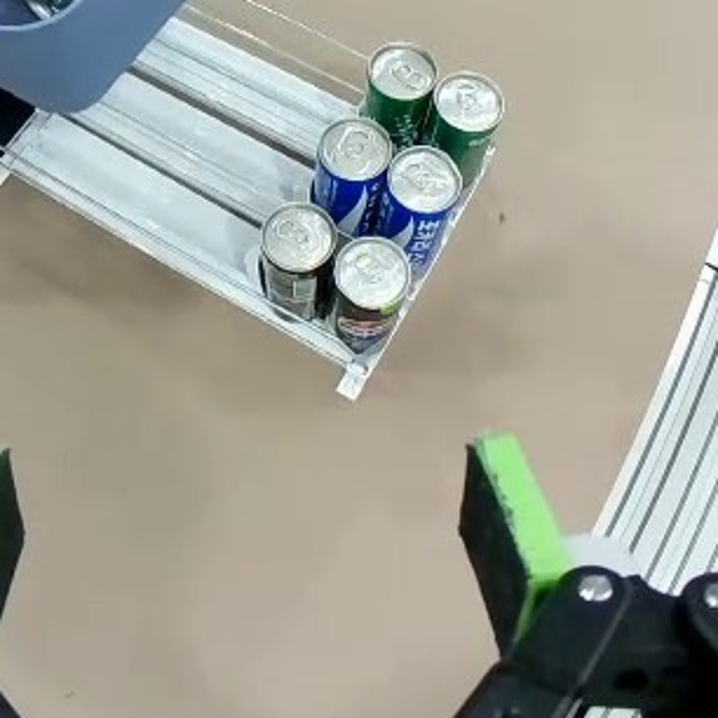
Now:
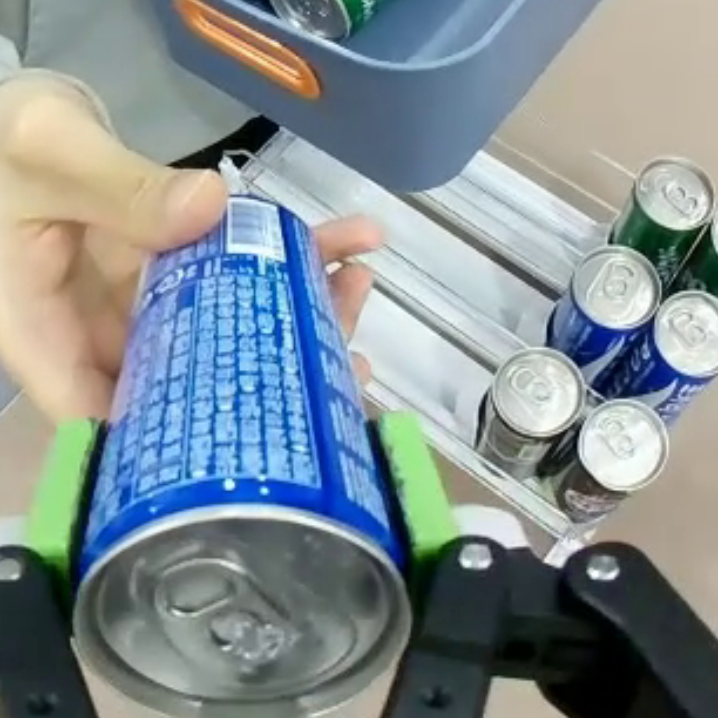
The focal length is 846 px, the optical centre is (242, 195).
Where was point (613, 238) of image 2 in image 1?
[362, 114]
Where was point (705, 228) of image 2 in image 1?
[429, 97]
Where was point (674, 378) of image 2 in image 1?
[410, 217]
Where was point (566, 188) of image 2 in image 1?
[330, 82]
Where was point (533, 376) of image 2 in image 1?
[292, 225]
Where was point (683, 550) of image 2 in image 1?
[460, 372]
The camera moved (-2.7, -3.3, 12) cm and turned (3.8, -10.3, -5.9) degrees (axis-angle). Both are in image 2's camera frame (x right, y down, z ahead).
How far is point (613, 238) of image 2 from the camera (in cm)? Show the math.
In image 1: (362, 114)
Lens distortion: too large to triangulate
Depth by eye ~ 51.6 cm
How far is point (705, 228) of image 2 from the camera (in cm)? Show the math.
In image 1: (429, 97)
Lens distortion: too large to triangulate
Depth by eye ~ 45.5 cm
